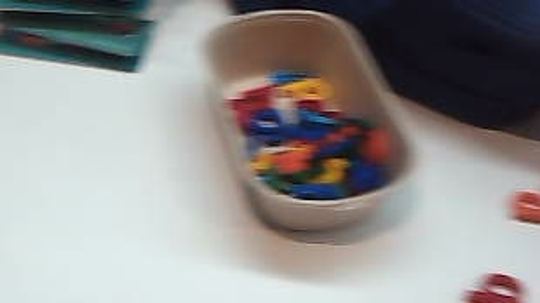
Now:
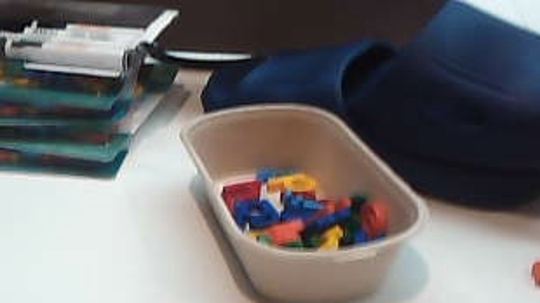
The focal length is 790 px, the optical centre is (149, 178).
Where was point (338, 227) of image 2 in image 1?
[341, 159]
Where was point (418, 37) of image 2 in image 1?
out of view
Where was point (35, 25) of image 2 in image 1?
out of view
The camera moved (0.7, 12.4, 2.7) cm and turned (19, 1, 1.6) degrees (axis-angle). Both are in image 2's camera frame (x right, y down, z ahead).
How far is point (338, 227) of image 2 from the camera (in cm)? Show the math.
Match in image 1: (341, 159)
Lens distortion: small
With the camera's turn undone = (341, 159) rotated by (-19, -1, -1.6) degrees = (338, 423)
Disparity in y = 423 − 227 = 196 px
Pixels from centre = 423 − 178 = 245 px
Depth = (focal length × move down − pixels from centre × move ahead) / disparity = (790 × 12.4 − 245 × 2.7) / 196 = (9796 − 661.5) / 196 = 9134.5 / 196 = 46.6 cm
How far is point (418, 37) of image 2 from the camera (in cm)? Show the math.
Match in image 1: out of view, so can't triangulate
Estimated depth ≈ 51.9 cm
